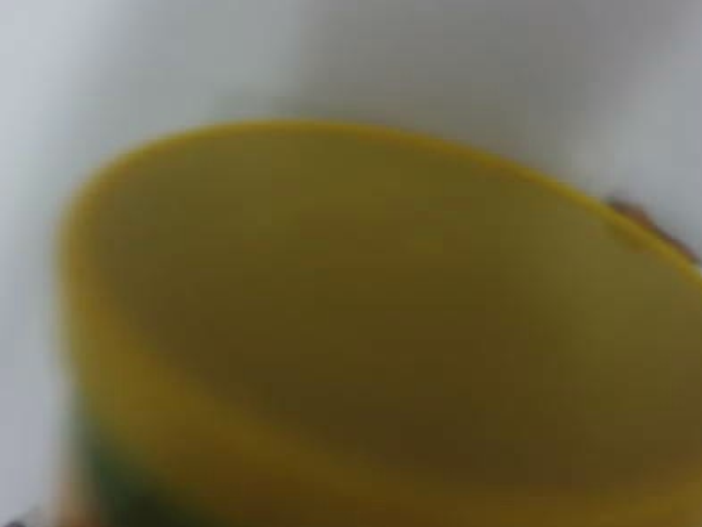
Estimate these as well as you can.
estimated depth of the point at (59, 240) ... 153 millimetres
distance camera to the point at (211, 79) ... 133 millimetres
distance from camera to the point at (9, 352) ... 168 millimetres
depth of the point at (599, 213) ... 123 millimetres
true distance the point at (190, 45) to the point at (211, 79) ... 6 millimetres
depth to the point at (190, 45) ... 131 millimetres
